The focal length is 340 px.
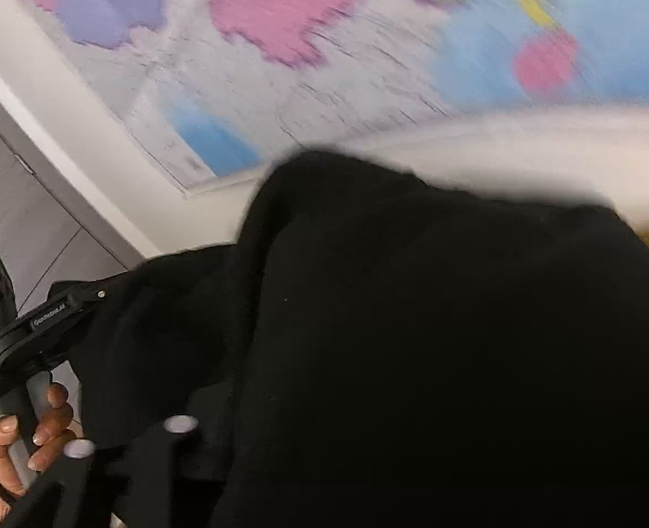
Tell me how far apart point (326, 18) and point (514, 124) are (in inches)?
5.16

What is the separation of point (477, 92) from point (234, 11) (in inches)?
7.03

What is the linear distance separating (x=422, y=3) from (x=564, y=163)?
0.124 meters

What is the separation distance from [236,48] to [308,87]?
71 millimetres

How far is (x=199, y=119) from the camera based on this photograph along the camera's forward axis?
0.354 meters

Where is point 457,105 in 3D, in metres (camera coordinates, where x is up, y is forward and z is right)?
(0.097, 0.185, 0.083)

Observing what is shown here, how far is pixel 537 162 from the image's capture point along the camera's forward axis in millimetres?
181

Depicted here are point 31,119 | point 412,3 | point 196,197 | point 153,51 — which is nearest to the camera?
point 412,3

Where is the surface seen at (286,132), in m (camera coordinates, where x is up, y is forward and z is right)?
(0.121, 0.300, -0.033)

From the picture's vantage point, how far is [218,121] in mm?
339

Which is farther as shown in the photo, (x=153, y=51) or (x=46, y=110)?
(x=46, y=110)

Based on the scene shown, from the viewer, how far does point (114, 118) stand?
44.2 centimetres

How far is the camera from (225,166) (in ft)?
1.345

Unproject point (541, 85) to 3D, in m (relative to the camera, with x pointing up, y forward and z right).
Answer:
(0.095, 0.139, 0.118)

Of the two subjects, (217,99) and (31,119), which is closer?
(217,99)

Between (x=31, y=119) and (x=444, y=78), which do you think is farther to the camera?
(x=31, y=119)

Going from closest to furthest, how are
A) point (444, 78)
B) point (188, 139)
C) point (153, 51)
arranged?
point (444, 78), point (153, 51), point (188, 139)

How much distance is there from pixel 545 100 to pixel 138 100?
45.8 centimetres

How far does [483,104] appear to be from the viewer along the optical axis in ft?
0.568

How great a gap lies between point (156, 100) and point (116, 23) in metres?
0.121

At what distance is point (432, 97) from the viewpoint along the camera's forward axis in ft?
0.626

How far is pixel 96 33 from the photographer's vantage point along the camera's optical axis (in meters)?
0.280

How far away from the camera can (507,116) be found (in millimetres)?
169
